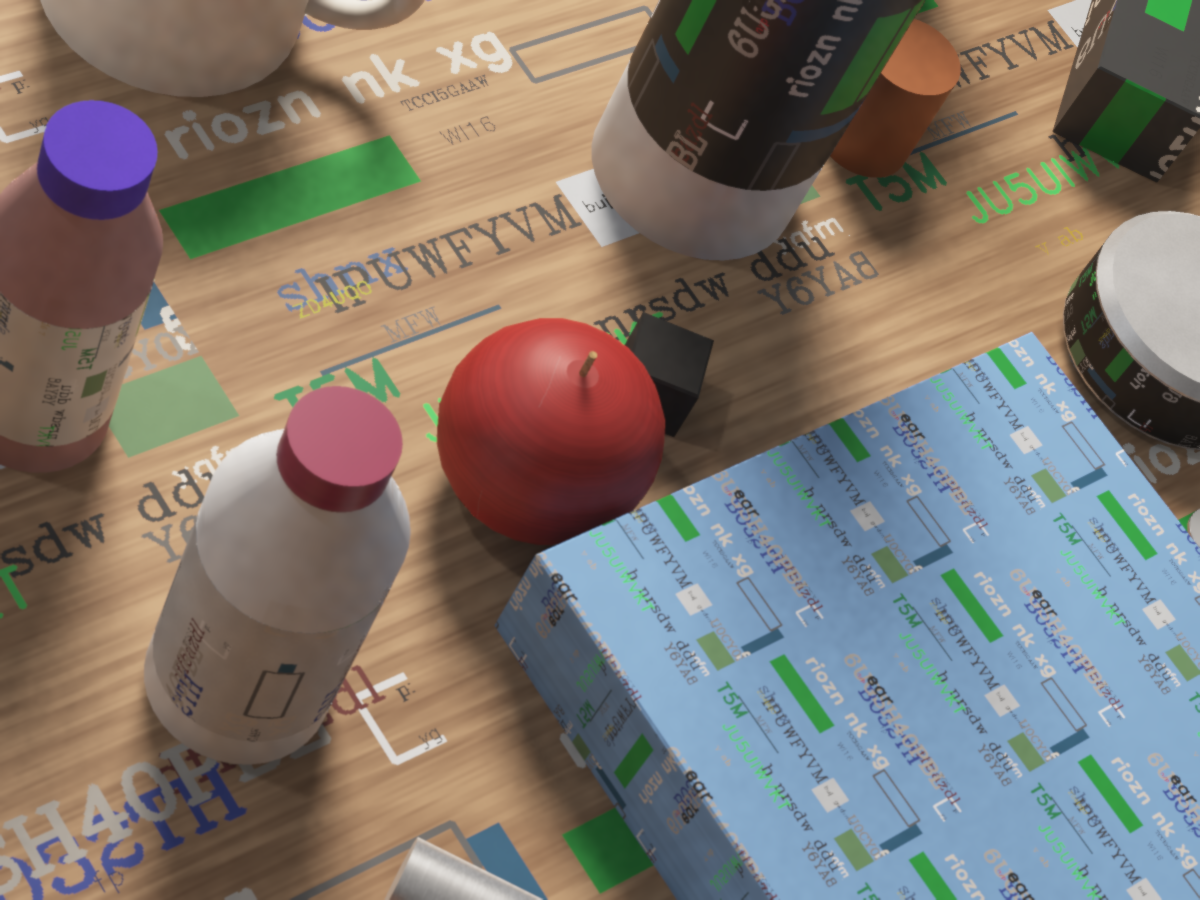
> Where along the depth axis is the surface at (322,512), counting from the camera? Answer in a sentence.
Its depth is about 686 mm.
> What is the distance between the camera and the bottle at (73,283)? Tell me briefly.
About 729 mm from the camera.
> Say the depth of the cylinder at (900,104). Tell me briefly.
945 mm.
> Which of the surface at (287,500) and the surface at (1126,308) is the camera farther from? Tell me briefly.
the surface at (1126,308)
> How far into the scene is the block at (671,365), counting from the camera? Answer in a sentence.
It's 869 mm away.
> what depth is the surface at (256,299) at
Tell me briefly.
Depth: 863 mm.
